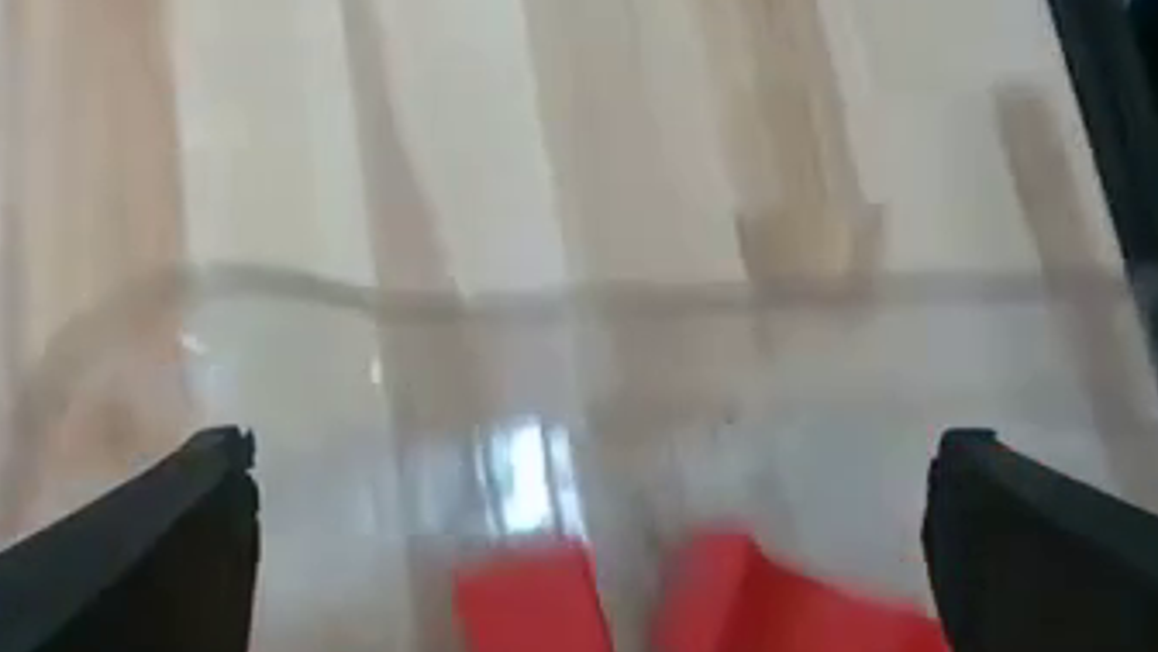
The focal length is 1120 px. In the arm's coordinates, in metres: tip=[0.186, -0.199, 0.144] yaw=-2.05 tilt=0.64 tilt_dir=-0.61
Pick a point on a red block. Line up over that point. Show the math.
Red block: at (529, 605)
Where the gripper would land: (477, 554)
Error right in the image ≈ 0.010 m
Error up in the image ≈ -0.012 m
Image right, in the arm's axes = (cos(yaw), sin(yaw)) = (cos(-2.05), sin(-2.05)) = (-0.461, -0.887)
Image up, in the arm's axes = (-sin(yaw), cos(yaw)) = (0.887, -0.461)
Move = error right × image right + error up × image up = 0.010 × (-0.461, -0.887) + (-0.012) × (0.887, -0.461) = (-0.015, -0.003) m
Goal = tip + move = (0.186, -0.199) + (-0.015, -0.003) = (0.171, -0.202) m
Length of the move = √((-0.015)² + (-0.003)²) = 0.015 m
Lined up to begin with (within 0.02 m)? 0.015 < 0.02, so yes
